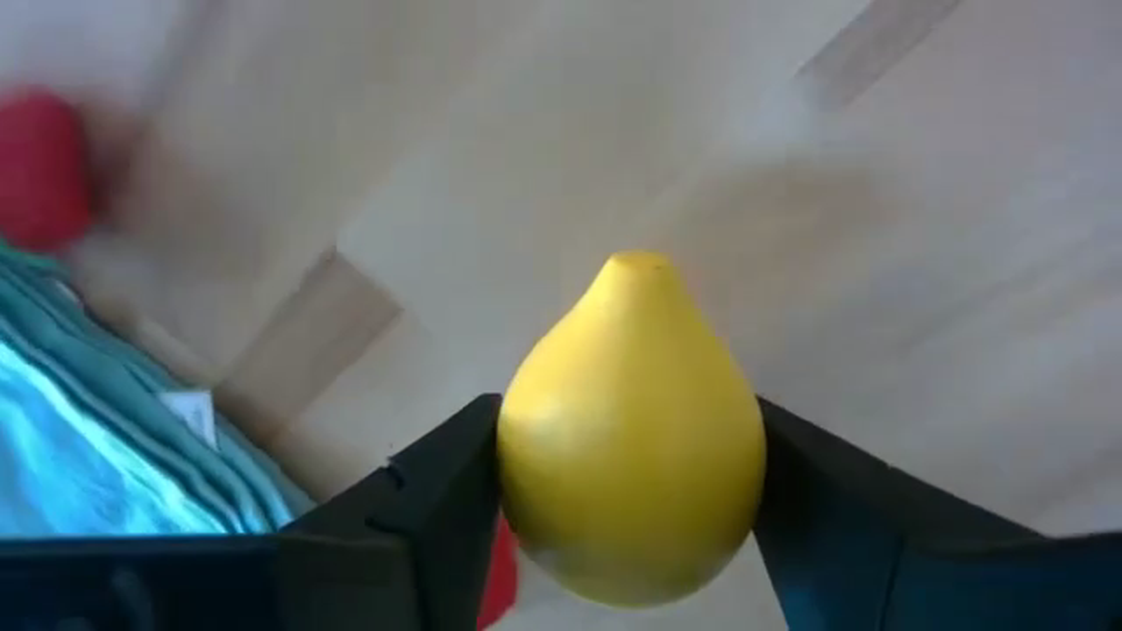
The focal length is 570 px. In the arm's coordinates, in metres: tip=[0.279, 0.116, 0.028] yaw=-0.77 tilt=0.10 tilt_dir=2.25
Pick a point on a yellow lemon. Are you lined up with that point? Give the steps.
Yellow lemon: at (632, 430)
Spot straight below the gripper: (618, 421)
Offset right in the image ≈ 0.002 m
Offset up in the image ≈ 0.014 m
Image right, in the arm's axes = (cos(yaw), sin(yaw)) = (cos(-0.77), sin(-0.77)) = (0.718, -0.696)
Image up, in the arm's axes = (-sin(yaw), cos(yaw)) = (0.696, 0.718)
Move = offset right × image right + offset up × image up = 0.002 × (0.718, -0.696) + 0.014 × (0.696, 0.718) = (0.011, 0.009) m
New position = tip + move = (0.279, 0.116) + (0.011, 0.009) = (0.290, 0.125) m
Distance to move = √(0.011² + 0.009²) = 0.014 m
Lined up (within 0.02 m)? 0.014 < 0.02, so yes
